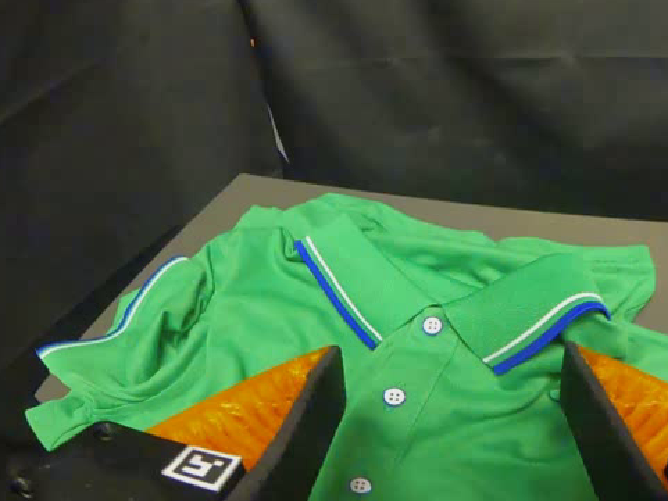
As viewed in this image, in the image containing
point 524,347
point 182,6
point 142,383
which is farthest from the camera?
point 182,6

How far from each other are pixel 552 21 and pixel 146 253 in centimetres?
89.4

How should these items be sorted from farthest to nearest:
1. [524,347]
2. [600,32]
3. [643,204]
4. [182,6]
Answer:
[643,204] > [182,6] > [600,32] > [524,347]

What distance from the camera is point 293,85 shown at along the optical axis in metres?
0.834

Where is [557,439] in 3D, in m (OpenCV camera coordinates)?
(0.084, 0.095, 0.158)

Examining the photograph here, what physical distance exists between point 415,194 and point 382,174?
3.66 inches

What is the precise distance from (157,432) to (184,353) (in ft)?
0.490

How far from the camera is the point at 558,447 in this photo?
0.510 ft

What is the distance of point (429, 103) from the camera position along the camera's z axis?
2.688 ft

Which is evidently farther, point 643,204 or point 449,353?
point 643,204

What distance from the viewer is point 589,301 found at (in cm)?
17.3

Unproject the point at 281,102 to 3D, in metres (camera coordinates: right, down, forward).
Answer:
(-0.119, -0.335, 0.876)

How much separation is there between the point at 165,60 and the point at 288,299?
652 mm

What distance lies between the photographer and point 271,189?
16.65 inches

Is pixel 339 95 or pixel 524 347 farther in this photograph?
pixel 339 95

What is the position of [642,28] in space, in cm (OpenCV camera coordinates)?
(48.3, -40.7, 52.3)

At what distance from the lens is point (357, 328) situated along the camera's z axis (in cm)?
23.2

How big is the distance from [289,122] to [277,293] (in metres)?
0.733

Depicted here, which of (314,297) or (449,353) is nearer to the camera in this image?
(449,353)

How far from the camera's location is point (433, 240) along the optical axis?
26.7 centimetres

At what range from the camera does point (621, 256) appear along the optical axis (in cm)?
23.4

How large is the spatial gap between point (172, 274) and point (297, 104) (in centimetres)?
67.8

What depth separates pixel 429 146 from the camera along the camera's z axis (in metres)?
0.888
